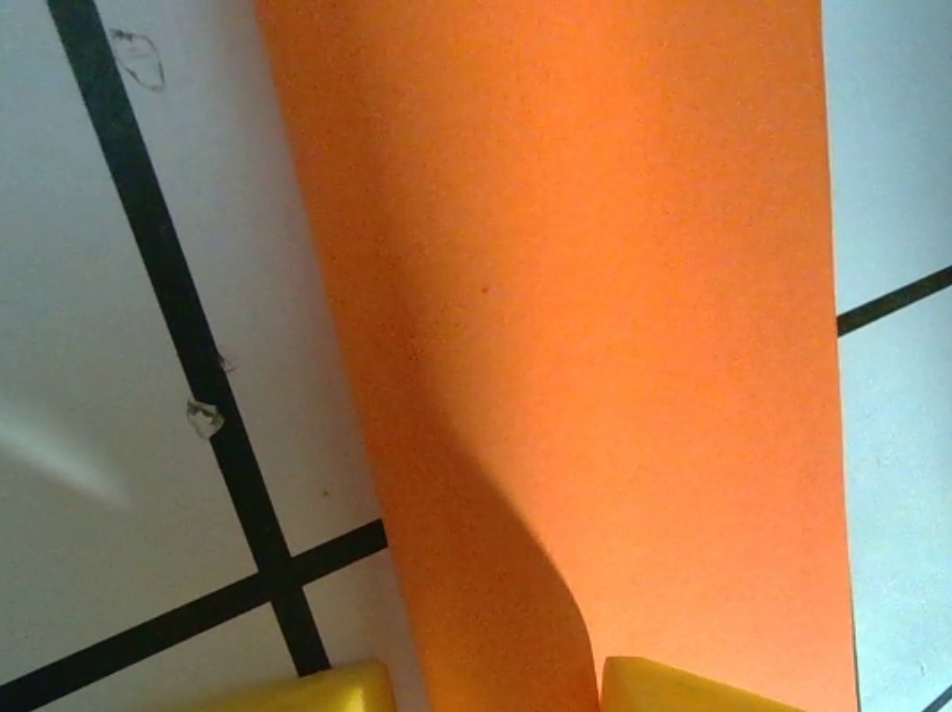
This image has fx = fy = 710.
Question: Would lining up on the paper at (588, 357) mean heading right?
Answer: yes

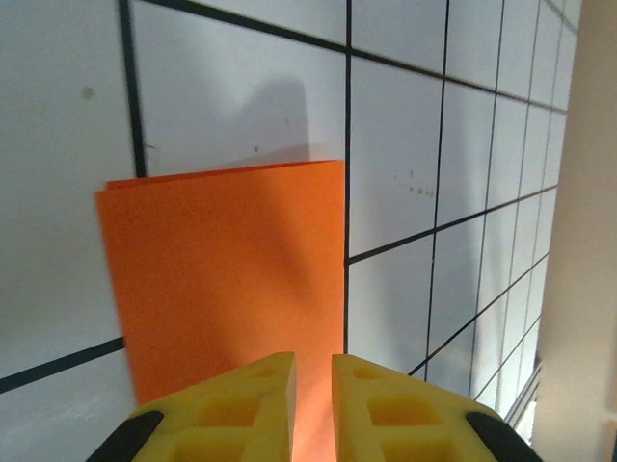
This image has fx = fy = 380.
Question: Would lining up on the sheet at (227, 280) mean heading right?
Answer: no

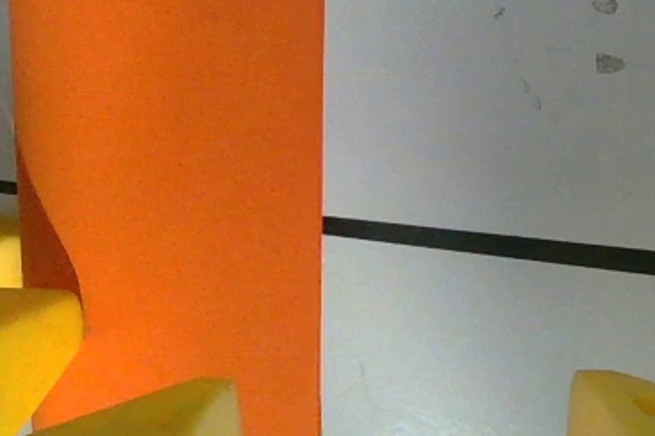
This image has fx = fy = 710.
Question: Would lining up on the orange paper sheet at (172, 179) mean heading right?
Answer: no

